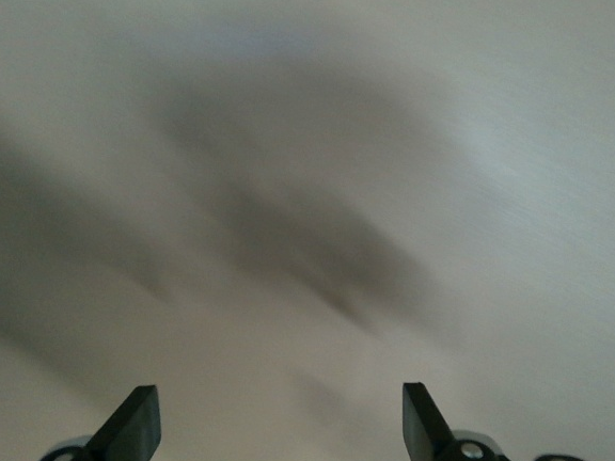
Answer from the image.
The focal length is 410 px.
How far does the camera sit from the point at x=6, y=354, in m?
Approximately 0.254 meters.
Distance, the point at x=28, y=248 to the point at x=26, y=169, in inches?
About 1.8 inches.
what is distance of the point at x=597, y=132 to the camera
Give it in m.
Around 0.166 meters.
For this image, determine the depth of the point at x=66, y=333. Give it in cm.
Estimated at 24.1 centimeters.
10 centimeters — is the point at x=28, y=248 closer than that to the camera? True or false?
False.
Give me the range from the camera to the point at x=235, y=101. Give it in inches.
The camera is 7.5 inches from the point at x=235, y=101.
